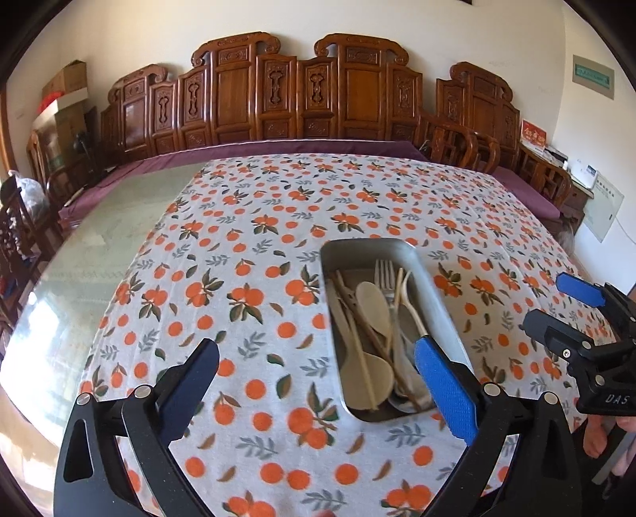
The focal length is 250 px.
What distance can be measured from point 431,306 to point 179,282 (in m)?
0.333

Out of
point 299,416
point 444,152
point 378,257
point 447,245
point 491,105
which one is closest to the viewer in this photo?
point 299,416

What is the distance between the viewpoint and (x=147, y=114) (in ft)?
3.311

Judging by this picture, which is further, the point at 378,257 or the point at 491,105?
the point at 491,105

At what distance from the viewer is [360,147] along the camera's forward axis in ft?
3.518

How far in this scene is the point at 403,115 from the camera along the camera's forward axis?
3.634 feet

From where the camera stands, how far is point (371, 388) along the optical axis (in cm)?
19.2

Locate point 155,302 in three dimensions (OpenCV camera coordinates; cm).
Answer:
(-22.5, 4.5, 28.4)

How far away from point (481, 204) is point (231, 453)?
2.286 feet

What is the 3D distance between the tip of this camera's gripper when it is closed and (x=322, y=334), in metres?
0.139

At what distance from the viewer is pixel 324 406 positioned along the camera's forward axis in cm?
20.8

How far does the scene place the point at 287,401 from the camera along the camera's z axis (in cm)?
21.0

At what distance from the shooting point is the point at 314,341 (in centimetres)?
25.9

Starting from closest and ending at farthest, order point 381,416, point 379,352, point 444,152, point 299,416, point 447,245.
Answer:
1. point 381,416
2. point 299,416
3. point 379,352
4. point 447,245
5. point 444,152

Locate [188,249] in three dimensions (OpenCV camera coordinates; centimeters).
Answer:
(-21.3, -3.5, 36.2)

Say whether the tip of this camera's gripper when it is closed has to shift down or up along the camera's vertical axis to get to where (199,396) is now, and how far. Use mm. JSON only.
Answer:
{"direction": "down", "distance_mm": 19}

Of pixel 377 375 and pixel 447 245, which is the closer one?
pixel 377 375

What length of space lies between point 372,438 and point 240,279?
0.249 m

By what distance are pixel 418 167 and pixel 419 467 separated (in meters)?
0.725

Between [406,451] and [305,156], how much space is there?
0.703 metres

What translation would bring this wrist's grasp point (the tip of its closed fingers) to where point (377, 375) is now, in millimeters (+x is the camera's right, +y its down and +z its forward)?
(55, 61, 74)

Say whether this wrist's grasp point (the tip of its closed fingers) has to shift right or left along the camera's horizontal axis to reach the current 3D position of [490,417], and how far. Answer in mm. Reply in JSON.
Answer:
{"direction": "right", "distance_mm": 54}

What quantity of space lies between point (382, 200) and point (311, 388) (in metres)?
0.392

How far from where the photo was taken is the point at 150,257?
13.61 inches

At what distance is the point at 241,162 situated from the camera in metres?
0.626

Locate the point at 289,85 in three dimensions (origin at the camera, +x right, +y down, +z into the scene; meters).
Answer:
(-0.152, -0.984, 1.024)

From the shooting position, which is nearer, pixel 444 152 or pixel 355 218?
pixel 355 218
